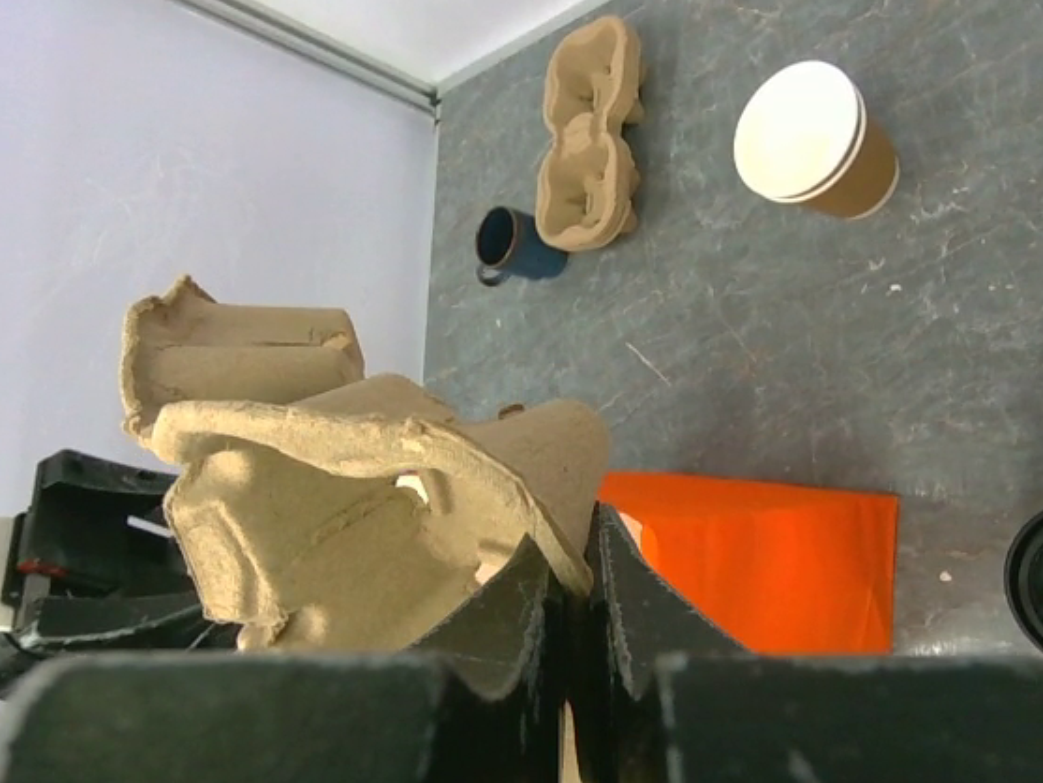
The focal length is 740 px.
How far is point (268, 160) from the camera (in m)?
0.881
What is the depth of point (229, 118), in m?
0.848
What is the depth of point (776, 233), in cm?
60.0
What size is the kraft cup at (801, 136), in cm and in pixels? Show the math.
True size ≈ 11.6 cm
Edge pixels: (767, 81), (852, 218)
Apparent size = √((852 - 767)² + (218 - 81)²) = 161 px
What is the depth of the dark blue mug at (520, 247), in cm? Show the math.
True size ≈ 6.5 cm
Edge pixels: (518, 211), (523, 276)
Apparent size = √((523 - 518)² + (276 - 211)²) = 65 px
Distance from the camera = focal length · true size / apparent size = 740 · 6.5 / 65 = 74.0 cm
